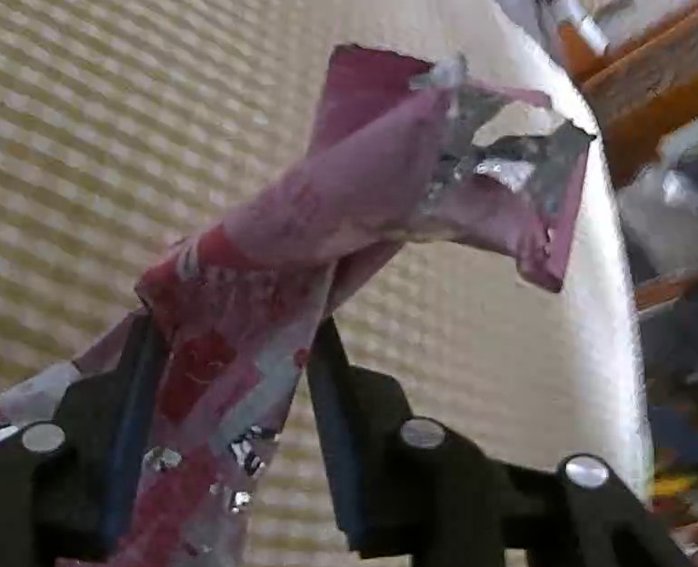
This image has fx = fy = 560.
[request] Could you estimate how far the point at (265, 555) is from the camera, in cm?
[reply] Maybe 15.7 cm.
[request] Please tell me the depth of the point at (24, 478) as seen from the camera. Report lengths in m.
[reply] That's 0.065 m.
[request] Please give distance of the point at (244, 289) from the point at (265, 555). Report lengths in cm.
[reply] I get 9.8 cm.
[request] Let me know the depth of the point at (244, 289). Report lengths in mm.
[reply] Depth: 106 mm.
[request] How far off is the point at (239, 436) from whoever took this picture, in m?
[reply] Somewhere near 0.109 m.
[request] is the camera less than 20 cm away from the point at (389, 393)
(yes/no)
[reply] Yes.
